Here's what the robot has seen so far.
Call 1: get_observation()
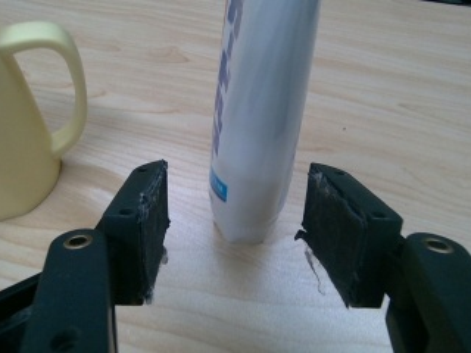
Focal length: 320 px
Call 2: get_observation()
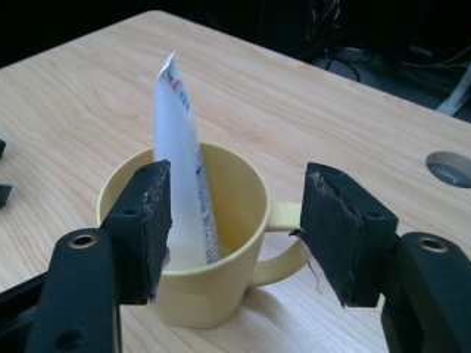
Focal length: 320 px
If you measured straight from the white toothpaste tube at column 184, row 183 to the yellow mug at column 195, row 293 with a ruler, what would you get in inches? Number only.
2.1
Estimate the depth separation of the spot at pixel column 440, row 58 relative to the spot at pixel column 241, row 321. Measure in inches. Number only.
58.9
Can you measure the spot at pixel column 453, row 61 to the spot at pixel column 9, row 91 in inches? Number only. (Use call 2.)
74.4
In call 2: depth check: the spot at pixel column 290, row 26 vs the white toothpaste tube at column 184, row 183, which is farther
spot at pixel column 290, row 26
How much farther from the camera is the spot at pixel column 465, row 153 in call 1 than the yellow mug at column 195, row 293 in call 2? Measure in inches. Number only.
2.7
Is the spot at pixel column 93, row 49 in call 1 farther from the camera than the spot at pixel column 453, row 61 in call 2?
No
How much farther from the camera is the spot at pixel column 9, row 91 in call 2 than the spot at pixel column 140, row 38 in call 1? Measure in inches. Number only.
4.0
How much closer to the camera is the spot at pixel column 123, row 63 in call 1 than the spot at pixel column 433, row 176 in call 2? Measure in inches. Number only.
1.7
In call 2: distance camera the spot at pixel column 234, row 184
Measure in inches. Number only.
7.6
